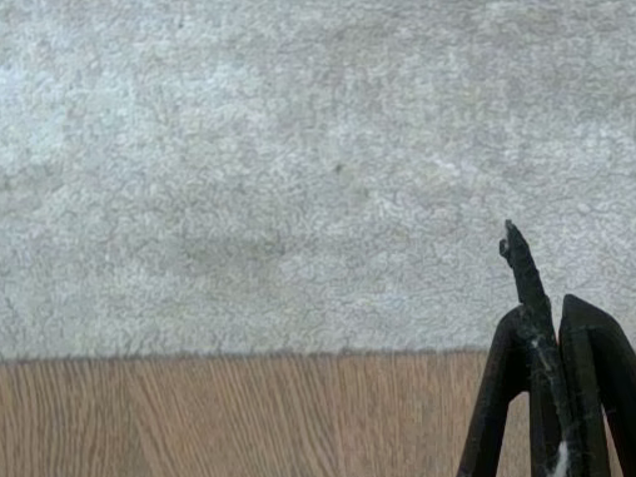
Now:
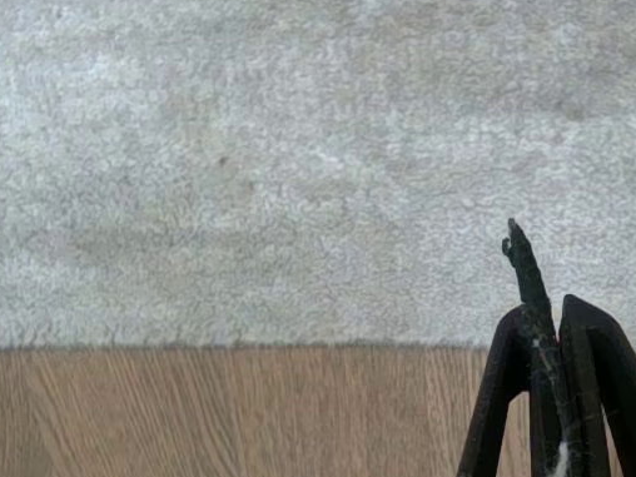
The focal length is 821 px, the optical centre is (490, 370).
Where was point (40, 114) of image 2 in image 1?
[157, 124]
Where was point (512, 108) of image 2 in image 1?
[632, 113]
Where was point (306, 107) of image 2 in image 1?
[424, 113]
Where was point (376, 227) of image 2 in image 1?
[490, 233]
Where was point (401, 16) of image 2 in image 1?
[524, 23]
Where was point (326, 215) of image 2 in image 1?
[440, 222]
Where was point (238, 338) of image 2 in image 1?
[345, 345]
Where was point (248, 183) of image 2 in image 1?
[363, 190]
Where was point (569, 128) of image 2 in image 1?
out of view
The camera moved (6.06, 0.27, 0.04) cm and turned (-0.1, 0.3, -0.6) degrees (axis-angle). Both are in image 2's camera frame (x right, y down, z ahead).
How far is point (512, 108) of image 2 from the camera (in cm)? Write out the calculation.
Match in image 1: (632, 113)
Lens distortion: small
Corrected for the turn = (632, 113) rotated by (0.1, -0.3, 0.6) degrees = (630, 113)
Parallax in x = 630 − 512 = 118 px
Pixels from centre = 630 − 490 = 140 px
Depth = (focal length × move right − pixels from centre × move ahead) / parallax = (821 × 6.06 − 140 × 0.04) / 118 = (4975.26 − 5.6) / 118 = 4969.66 / 118 = 42.1 cm
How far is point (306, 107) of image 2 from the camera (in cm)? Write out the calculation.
Match in image 1: (424, 113)
Lens distortion: small
Corrected for the turn = (424, 113) rotated by (0.1, -0.3, 0.6) degrees = (422, 111)
Parallax in x = 422 − 306 = 116 px
Pixels from centre = 422 − 490 = -68 px
Depth = (focal length × move right − pixels from centre × move ahead) / parallax = (821 × 6.06 − (-68) × 0.04) / 116 = (4975.26 − (-2.72)) / 116 = 4977.98 / 116 = 42.9 cm
